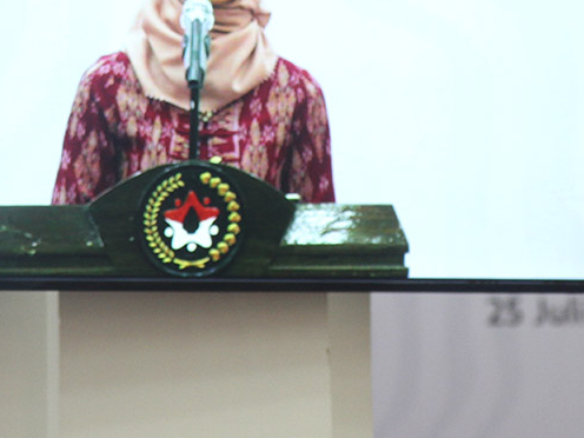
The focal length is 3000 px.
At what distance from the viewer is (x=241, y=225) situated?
3.68m

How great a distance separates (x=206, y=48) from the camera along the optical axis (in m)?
3.73

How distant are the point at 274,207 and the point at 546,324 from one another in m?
4.23

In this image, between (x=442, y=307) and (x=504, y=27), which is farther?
(x=442, y=307)

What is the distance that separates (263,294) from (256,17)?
401 mm

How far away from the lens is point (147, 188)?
12.0ft

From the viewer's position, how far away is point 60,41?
3781 millimetres

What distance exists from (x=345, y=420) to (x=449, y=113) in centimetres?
46

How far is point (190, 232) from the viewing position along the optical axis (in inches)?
144

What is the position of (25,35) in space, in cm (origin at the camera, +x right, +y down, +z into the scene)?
(-33, -23, 377)

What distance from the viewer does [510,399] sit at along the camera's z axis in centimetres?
780

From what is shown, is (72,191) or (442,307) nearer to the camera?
(72,191)

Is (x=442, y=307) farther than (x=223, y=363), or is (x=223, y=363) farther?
(x=442, y=307)

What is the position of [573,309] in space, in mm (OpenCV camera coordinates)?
(744, 238, 7922)

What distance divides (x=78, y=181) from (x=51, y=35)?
19cm

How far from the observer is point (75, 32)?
12.4 ft

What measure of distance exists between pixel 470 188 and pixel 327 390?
34 centimetres

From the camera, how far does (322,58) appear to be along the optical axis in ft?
12.9

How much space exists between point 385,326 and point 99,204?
13.6 ft

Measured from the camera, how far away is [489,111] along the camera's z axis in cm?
402

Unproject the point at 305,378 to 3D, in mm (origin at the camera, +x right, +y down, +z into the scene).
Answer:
(18, 214, 4039)
